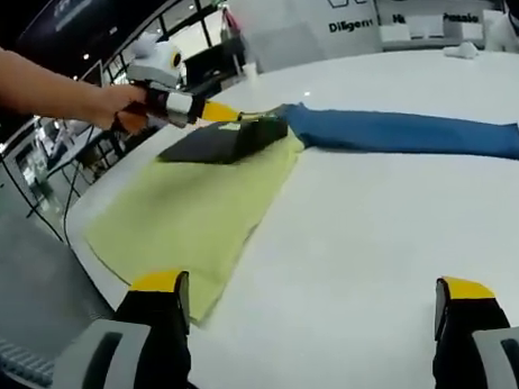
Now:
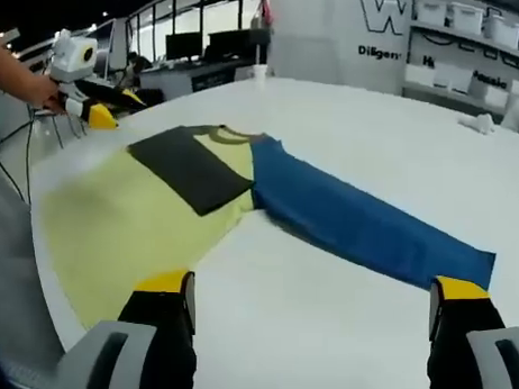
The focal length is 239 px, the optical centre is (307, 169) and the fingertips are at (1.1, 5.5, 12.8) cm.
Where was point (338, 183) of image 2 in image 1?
[367, 114]
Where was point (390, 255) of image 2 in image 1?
[432, 143]
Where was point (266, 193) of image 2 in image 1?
[313, 133]
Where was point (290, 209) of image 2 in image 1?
[337, 137]
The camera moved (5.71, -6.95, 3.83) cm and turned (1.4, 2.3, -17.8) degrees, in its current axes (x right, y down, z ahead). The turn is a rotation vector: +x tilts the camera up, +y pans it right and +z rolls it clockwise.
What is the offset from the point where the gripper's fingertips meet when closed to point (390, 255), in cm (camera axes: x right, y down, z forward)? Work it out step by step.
In image 1: (432, 143)
Lens distortion: too large to triangulate
Depth by eye: about 22.6 cm
Right of the camera: about 8.6 cm
Down from the camera: about 9.0 cm
Offset = (right, down, depth) - fingertips = (8.6, 9.0, 22.6) - (1.1, 5.5, 12.8) = (7.5, 3.5, 9.8) cm
Would closing now pinch that exact spot? no
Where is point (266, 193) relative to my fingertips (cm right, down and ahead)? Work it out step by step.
In image 1: (313, 133)
Lens distortion: small
With the camera's turn undone = (313, 133) rotated by (-1.4, -2.3, 17.8) degrees = (313, 141)
Parallax in y = 141 - 193 = -52 px
Pixels from centre = 141 - 169 = -28 px
Depth = (focal length * move down - pixels from centre * move ahead) / parallax = (239 * (-6.95) - (-28) * 3.83) / (-52) = (-1661.05 - (-107.24)) / (-52) = -1553.81 / (-52) = 29.9 cm
Right of the camera = (x - centre x) * depth / focal length = (266 - 307) * 29.9 / 239 = -5.1 cm
Down from the camera = (y - centre y) * depth / focal length = (193 - 169) * 29.9 / 239 = 3.0 cm
Offset = (right, down, depth) - fingertips = (-5.1, 3.0, 29.9) - (1.1, 5.5, 12.8) = (-6.2, -2.5, 17.1) cm
Would closing now pinch that exact spot? no
